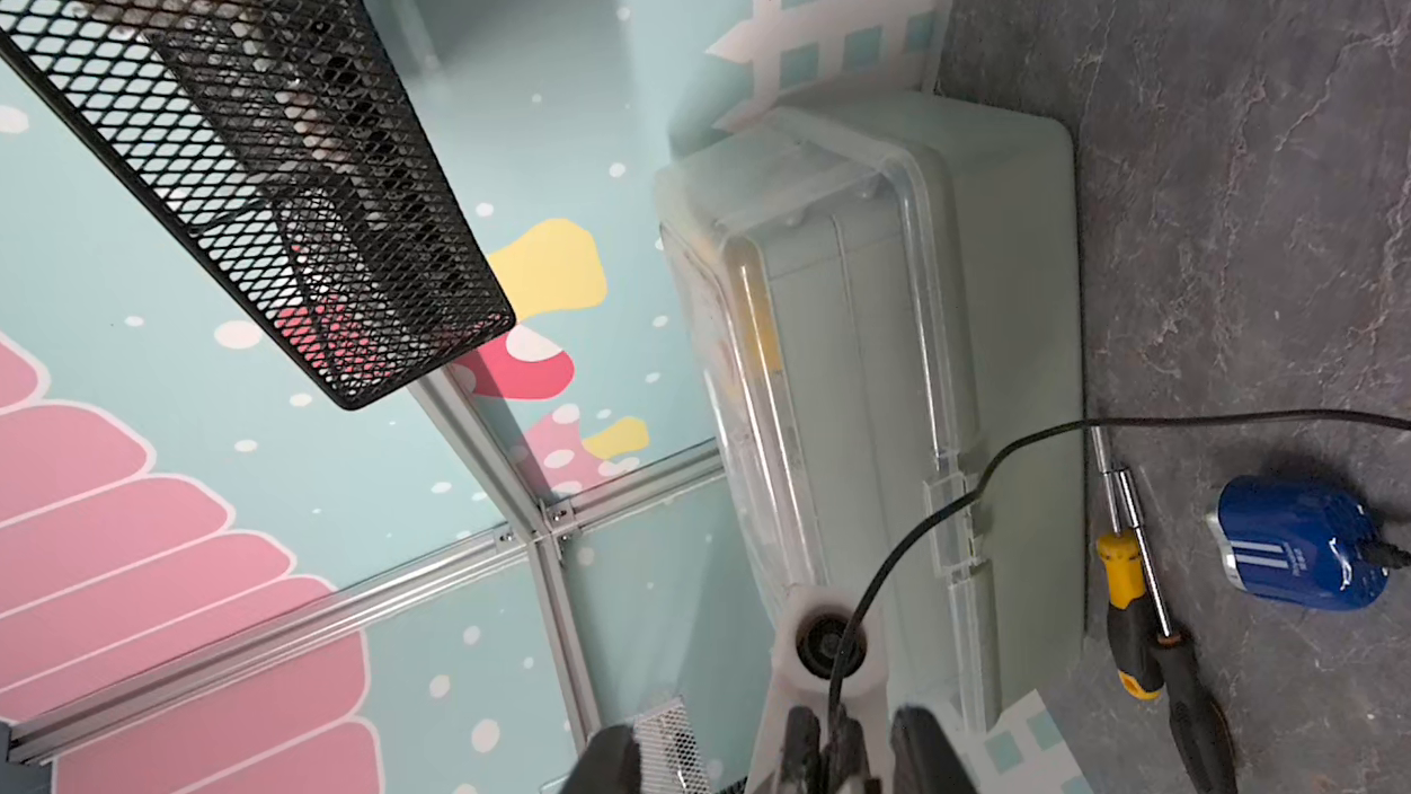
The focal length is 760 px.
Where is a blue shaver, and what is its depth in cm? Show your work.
Pixel: (1292, 529)
Edges: (1293, 603), (1302, 480)
Size in pixels = sqrt((1302 - 1293)^2 + (603 - 480)^2) = 123 px
True size: about 5.4 cm
Distance from the camera = focal length * true size / size in pixels = 760 * 5.4 / 123 = 33.4 cm
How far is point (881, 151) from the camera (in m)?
0.412
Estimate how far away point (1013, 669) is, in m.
0.559
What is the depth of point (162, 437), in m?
0.576
